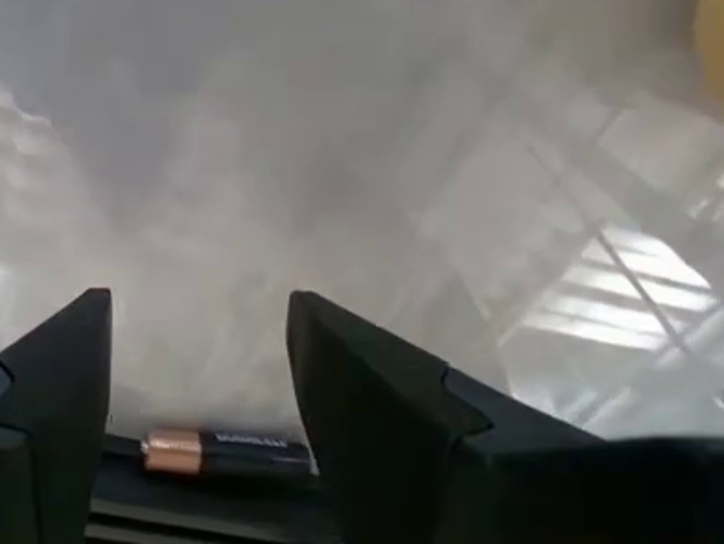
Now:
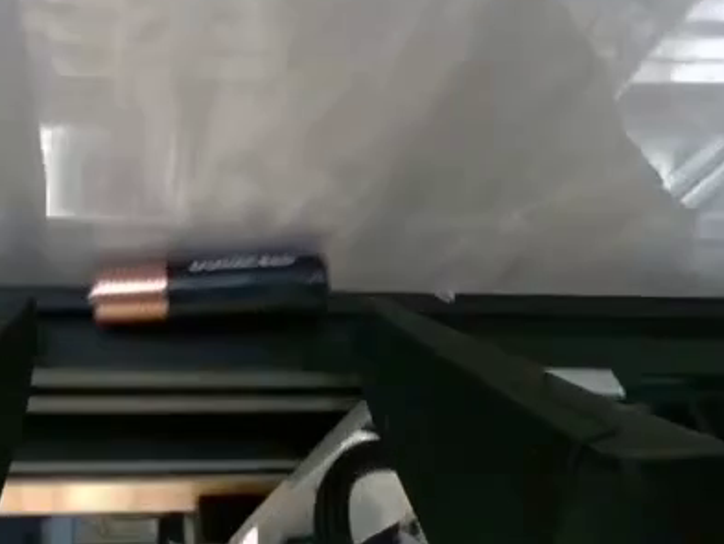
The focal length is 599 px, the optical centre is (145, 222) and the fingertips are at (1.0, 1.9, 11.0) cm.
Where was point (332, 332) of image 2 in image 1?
[307, 503]
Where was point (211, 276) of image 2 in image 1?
[234, 446]
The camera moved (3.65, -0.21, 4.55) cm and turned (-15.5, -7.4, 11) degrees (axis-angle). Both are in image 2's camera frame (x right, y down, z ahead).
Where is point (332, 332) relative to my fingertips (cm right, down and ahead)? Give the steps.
Match in image 1: (307, 503)
Lens distortion: small
Corrected for the turn = (307, 503) rotated by (15.5, 7.4, -11) degrees = (412, 292)
Parallax in x = 412 - 332 = 80 px
Pixels from centre = 412 - 145 = 267 px
Depth = (focal length * move right - pixels from centre * move ahead) / parallax = (599 * 3.65 - 267 * 4.55) / 80 = (2186.35 - 1214.85) / 80 = 971.5 / 80 = 12.1 cm
Right of the camera = (x - centre x) * depth / focal length = (332 - 145) * 12.1 / 599 = 3.8 cm
Down from the camera = (y - centre y) * depth / focal length = (332 - 222) * 12.1 / 599 = 2.2 cm
Offset = (right, down, depth) - fingertips = (3.8, 2.2, 12.1) - (1.0, 1.9, 11.0) = (2.8, 0.3, 1.1) cm
Would the fingertips close on that exact spot? maybe
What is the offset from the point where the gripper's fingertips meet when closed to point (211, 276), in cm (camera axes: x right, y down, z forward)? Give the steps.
Match in image 1: (234, 446)
Lens distortion: small
Corrected for the turn = (234, 446) rotated by (15.5, 7.4, -11) degrees = (333, 252)
Parallax in x = 333 - 211 = 122 px
Pixels from centre = 333 - 145 = 188 px
Depth = (focal length * move right - pixels from centre * move ahead) / parallax = (599 * 3.65 - 188 * 4.55) / 122 = (2186.35 - 855.4) / 122 = 1330.95 / 122 = 10.9 cm
Right of the camera = (x - centre x) * depth / focal length = (211 - 145) * 10.9 / 599 = 1.2 cm
Down from the camera = (y - centre y) * depth / focal length = (276 - 222) * 10.9 / 599 = 1.0 cm
Offset = (right, down, depth) - fingertips = (1.2, 1.0, 10.9) - (1.0, 1.9, 11.0) = (0.2, -0.9, -0.1) cm
Would the fingertips close on that exact spot? yes
